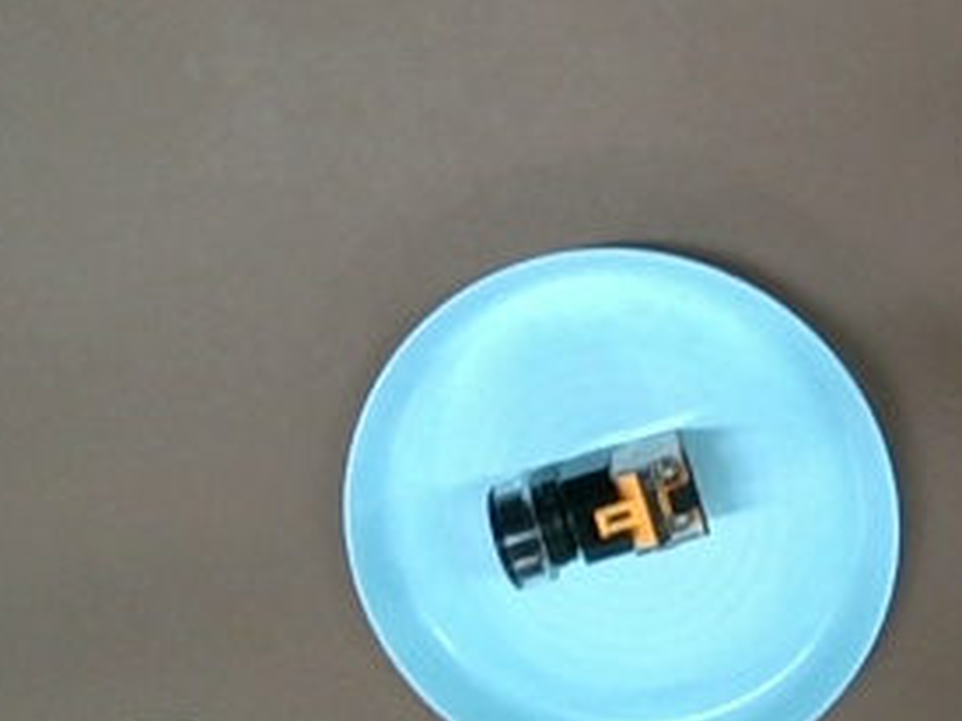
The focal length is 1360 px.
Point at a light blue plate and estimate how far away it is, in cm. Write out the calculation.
Location: (662, 670)
Opposite edges: (348, 518), (897, 518)
Apparent span = 897 - 348 = 549 px
True span ≈ 18.4 cm
Depth = focal length · true span / apparent span = 1360 · 18.4 / 549 = 45.6 cm
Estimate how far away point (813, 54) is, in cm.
43.3
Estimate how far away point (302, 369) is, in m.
0.47
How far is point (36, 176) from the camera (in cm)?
47.1
